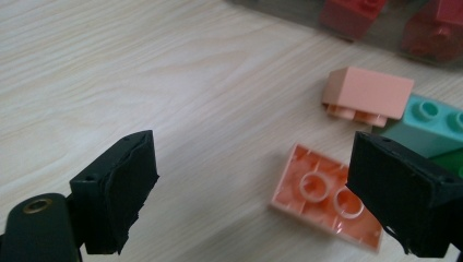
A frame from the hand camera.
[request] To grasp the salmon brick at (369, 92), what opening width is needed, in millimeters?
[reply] 25 mm
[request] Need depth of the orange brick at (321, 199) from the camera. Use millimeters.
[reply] 116 mm
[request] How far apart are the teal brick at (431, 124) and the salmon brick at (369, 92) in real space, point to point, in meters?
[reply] 0.032 m
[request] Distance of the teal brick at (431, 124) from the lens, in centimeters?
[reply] 11.2 cm
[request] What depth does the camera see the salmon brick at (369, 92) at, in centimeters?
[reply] 11.5 cm
